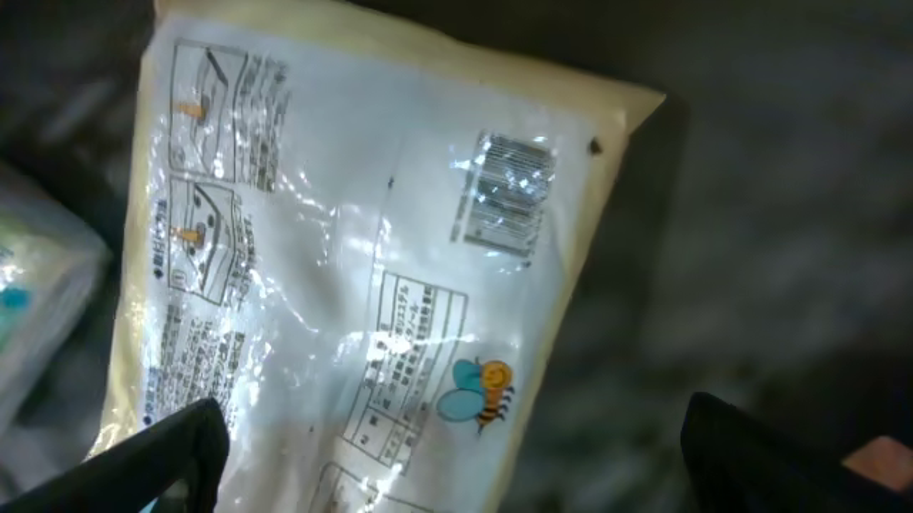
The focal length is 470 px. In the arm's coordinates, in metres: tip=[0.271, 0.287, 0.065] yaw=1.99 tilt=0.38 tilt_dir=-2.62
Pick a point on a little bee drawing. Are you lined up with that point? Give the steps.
Little bee drawing: pixel (477, 401)
Going straight down, the gripper lands at: (454, 412)
Gap right in the image ≈ 0.005 m
Gap up in the image ≈ 0.003 m
Image right, in the arm's axes = (cos(yaw), sin(yaw)) = (cos(1.99), sin(1.99)) = (-0.407, 0.913)
Image up, in the arm's axes = (-sin(yaw), cos(yaw)) = (-0.913, -0.407)
Move = gap right × image right + gap up × image up = 0.005 × (-0.407, 0.913) + 0.003 × (-0.913, -0.407) = (-0.005, 0.003) m
Target = tip + move = (0.271, 0.287) + (-0.005, 0.003) = (0.266, 0.290) m
Distance to move = √((-0.005)² + 0.003²) = 0.006 m
Lined up (within 0.02 m)? 0.006 < 0.02, so yes
